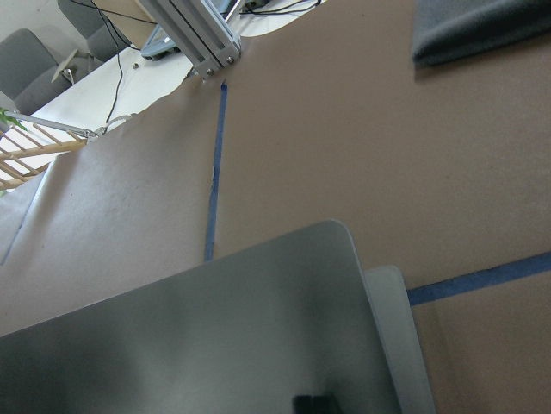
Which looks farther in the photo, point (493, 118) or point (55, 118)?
point (55, 118)

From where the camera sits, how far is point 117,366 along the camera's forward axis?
20.5 cm

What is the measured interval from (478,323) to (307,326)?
99 mm

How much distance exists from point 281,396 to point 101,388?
10.4 cm

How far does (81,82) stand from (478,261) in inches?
53.87

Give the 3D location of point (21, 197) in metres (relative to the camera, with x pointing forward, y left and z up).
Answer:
(0.688, 0.441, 0.015)

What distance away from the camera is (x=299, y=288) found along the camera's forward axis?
0.591ft

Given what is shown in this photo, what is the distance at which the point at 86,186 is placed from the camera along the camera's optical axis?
1.868ft

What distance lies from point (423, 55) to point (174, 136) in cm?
31.2

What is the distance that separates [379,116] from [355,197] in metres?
0.081

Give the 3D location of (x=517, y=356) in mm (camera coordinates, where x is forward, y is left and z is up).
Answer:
(190, -115, -72)

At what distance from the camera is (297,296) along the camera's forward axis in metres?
0.179

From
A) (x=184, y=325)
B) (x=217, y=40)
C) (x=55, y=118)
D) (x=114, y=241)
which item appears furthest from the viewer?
(x=55, y=118)

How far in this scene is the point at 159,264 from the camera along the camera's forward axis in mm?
378

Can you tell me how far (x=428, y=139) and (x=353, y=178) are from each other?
0.060 metres

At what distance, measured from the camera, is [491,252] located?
223mm

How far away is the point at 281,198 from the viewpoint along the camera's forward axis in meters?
0.338

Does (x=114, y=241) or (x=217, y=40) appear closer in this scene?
(x=114, y=241)

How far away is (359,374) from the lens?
0.149 m

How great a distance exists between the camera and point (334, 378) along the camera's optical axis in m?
0.152

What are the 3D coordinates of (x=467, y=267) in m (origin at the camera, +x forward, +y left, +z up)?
(0.225, -0.108, -0.035)

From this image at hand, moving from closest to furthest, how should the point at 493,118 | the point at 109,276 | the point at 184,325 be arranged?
1. the point at 184,325
2. the point at 493,118
3. the point at 109,276
